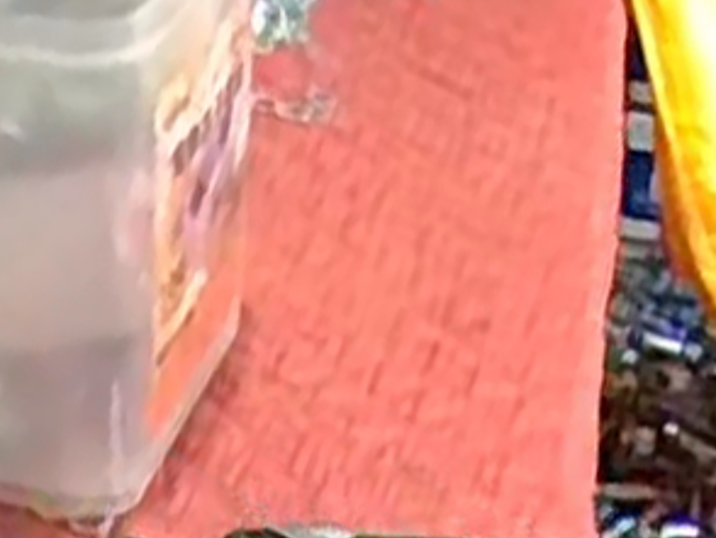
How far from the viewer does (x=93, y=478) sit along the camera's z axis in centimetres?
55.4

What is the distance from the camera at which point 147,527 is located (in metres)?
0.551

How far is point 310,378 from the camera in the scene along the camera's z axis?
2.047 feet

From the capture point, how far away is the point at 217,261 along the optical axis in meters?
0.601

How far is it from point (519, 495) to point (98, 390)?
136 mm

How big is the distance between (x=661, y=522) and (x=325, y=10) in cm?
41.7

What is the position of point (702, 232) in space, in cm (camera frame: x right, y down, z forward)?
(17.9, -1.9, 94.3)

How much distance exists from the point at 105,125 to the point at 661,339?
851mm

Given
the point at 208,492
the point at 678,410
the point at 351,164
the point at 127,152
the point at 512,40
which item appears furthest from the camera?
the point at 678,410

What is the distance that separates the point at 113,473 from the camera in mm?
553

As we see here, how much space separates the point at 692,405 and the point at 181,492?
0.690 metres

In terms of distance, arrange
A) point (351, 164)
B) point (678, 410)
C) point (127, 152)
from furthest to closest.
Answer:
point (678, 410) > point (351, 164) > point (127, 152)

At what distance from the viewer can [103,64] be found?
49.5 centimetres

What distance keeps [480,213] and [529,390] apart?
12.7 centimetres

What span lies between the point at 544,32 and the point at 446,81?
0.249 feet

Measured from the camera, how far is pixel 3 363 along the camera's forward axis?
59.1 centimetres

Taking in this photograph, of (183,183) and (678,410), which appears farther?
(678,410)

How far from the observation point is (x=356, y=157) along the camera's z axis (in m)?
0.755

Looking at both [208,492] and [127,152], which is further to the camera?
[208,492]

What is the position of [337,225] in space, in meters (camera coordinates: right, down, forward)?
(-0.008, -0.017, 0.716)

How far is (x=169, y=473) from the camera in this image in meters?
0.588

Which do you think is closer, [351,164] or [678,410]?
[351,164]

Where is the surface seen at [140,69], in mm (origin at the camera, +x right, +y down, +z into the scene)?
(-60, -55, 495)
